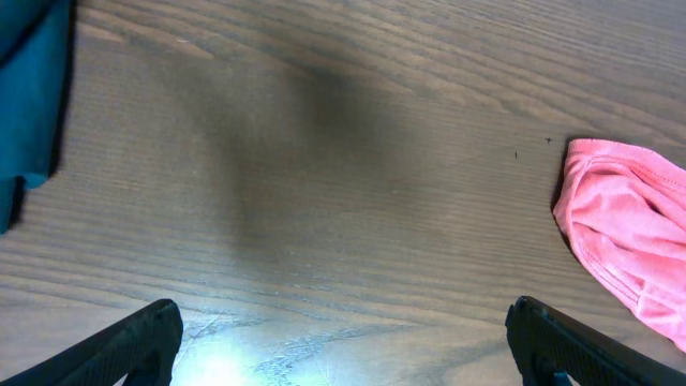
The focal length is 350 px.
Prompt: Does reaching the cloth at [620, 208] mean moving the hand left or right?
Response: right

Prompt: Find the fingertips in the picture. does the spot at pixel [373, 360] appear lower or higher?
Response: lower

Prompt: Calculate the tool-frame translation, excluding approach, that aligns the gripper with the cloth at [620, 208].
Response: 9.4 in right / 2.8 in down

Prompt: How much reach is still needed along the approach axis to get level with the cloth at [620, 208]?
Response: 7.7 in

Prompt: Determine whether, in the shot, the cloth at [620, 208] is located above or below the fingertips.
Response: above

